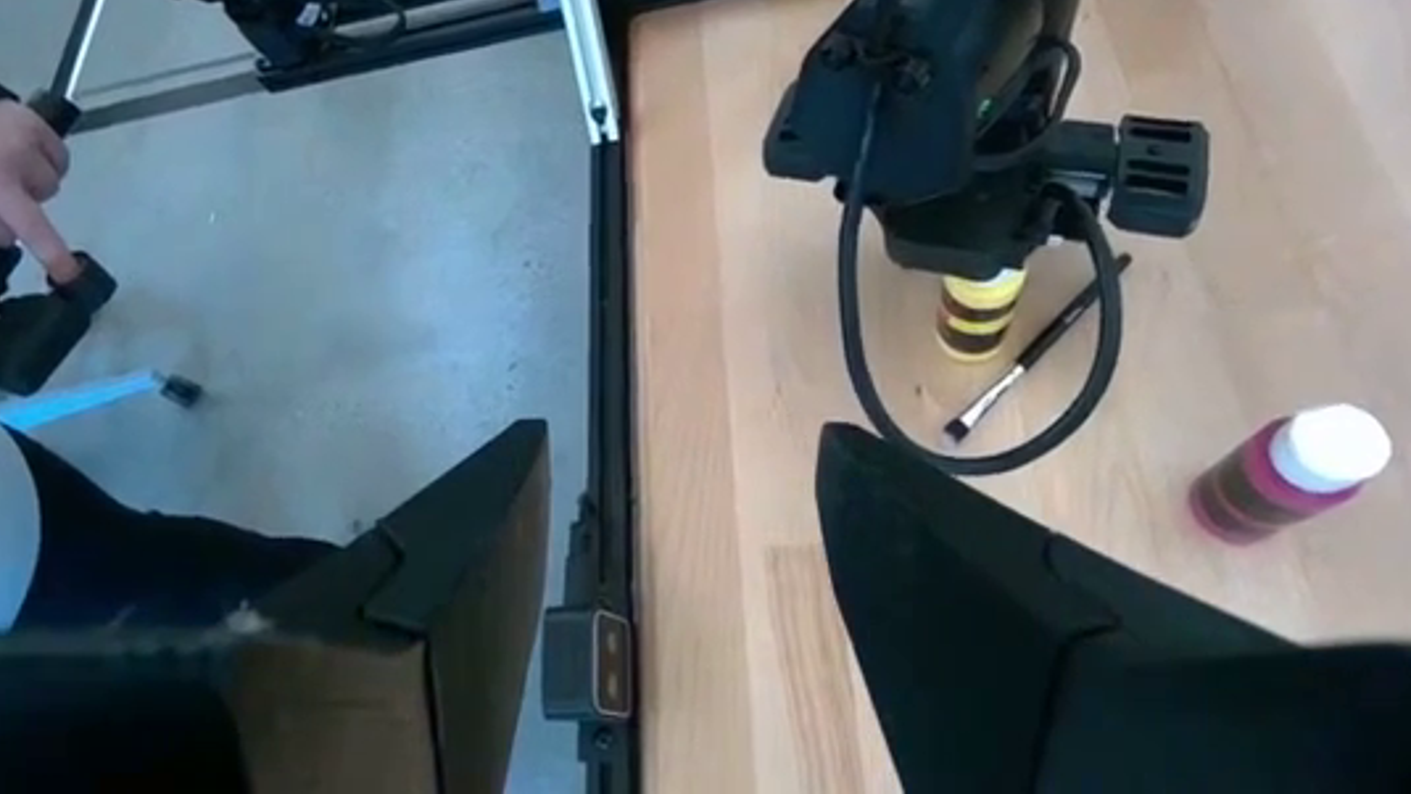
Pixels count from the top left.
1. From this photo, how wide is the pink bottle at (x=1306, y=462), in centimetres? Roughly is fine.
Close to 4 centimetres.
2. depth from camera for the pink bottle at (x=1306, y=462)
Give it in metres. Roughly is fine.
The camera is 0.29 metres from the pink bottle at (x=1306, y=462).
